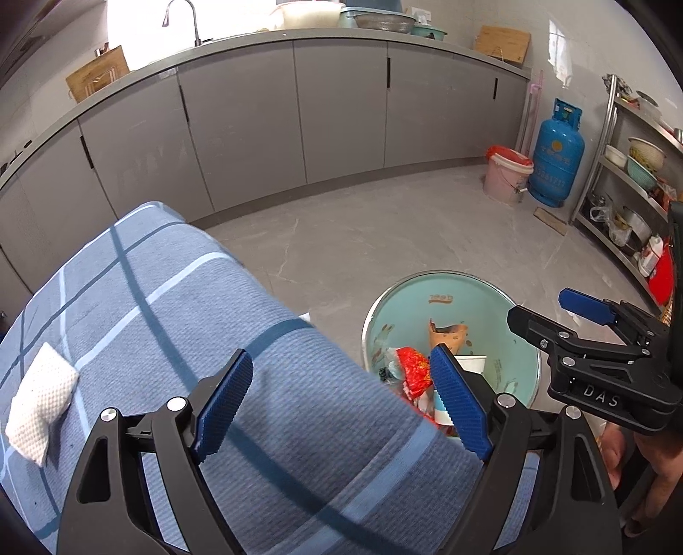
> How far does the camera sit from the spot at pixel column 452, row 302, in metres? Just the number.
0.351
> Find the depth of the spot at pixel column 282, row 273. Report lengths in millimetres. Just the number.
884
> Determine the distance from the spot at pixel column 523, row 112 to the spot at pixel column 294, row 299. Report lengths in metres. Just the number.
1.977
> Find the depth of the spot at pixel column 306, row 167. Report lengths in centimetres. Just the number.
106.0
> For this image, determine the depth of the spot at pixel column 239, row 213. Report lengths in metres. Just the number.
1.086
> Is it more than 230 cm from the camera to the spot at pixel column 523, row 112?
no
